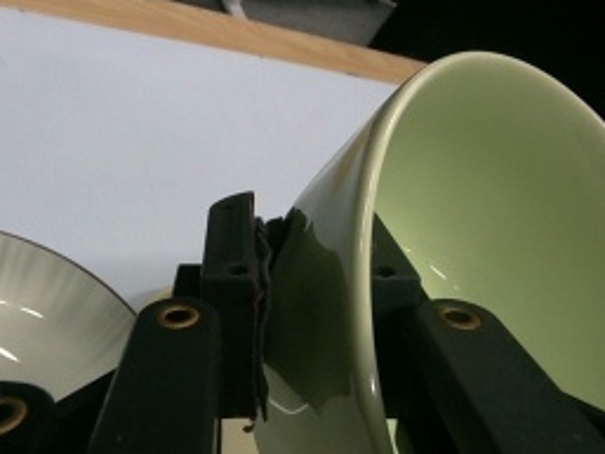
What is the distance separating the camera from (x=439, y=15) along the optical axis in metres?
1.561

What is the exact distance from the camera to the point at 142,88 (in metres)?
0.343

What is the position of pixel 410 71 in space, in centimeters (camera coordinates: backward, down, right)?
(-67.1, -19.8, 13.6)

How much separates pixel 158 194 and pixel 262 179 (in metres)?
0.082

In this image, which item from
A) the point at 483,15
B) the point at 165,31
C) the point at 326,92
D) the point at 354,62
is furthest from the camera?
the point at 483,15

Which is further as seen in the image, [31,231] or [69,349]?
[31,231]

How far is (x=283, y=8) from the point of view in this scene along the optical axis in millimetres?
2092

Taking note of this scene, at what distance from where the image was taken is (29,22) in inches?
12.77

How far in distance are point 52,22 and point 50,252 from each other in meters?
0.219

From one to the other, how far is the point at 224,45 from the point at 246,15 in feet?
5.049

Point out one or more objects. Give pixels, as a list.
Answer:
- bowl (493,266)

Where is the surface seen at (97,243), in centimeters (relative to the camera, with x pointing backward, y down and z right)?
(-24.9, 0.8, -10.4)

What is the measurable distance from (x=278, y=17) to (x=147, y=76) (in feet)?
5.922

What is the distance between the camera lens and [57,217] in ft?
0.805

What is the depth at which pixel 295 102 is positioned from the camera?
43.5 centimetres

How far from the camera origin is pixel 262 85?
0.425 meters

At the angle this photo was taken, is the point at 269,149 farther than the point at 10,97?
Yes

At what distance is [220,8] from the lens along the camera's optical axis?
1804 millimetres
